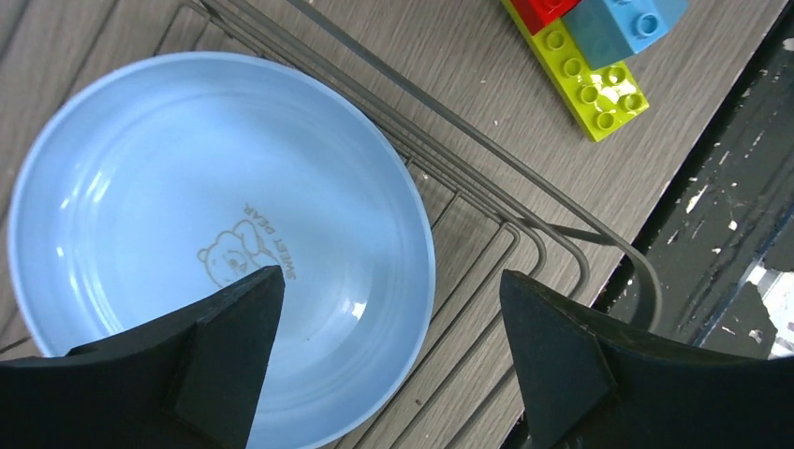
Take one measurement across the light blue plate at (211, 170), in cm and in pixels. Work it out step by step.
Real span ≈ 19.4 cm
Opposite edges: (32, 150), (426, 328)
Apparent span = sqrt((426 - 32)^2 + (328 - 150)^2) = 432 px
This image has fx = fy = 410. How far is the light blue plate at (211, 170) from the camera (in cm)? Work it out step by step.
Depth = focal length * real span / apparent span = 410 * 19.4 / 432 = 18.4 cm
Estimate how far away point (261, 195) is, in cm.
20.7
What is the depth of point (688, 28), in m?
0.22
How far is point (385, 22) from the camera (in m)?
0.22
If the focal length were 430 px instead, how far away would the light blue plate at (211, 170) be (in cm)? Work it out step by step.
Depth = focal length * real span / apparent span = 430 * 19.4 / 432 = 19.3 cm
